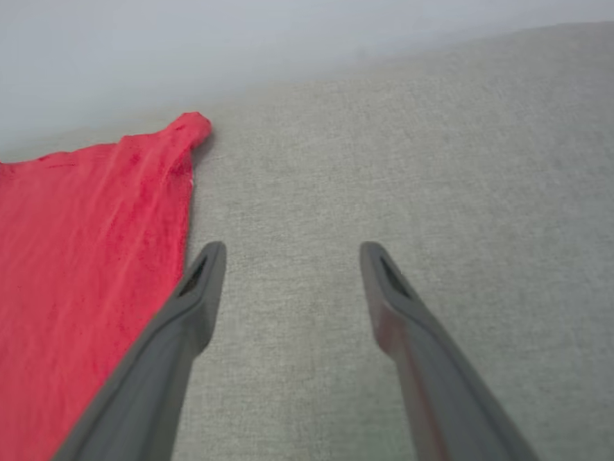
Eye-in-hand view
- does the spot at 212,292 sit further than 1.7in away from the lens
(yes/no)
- yes
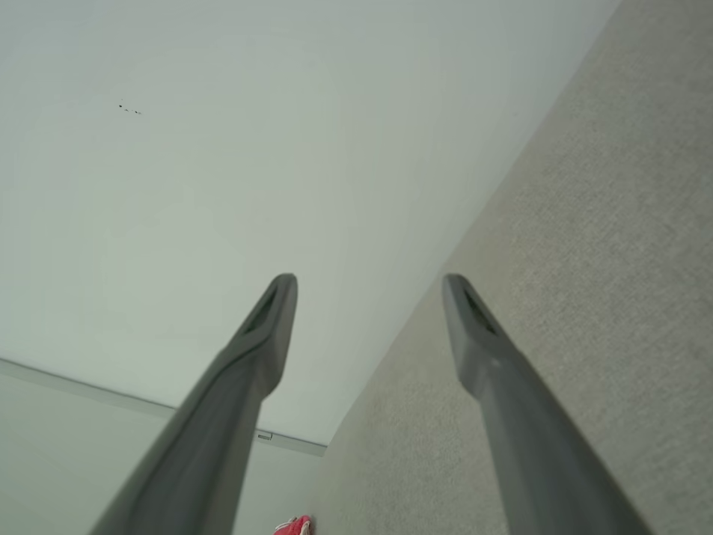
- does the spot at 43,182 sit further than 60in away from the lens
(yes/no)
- no
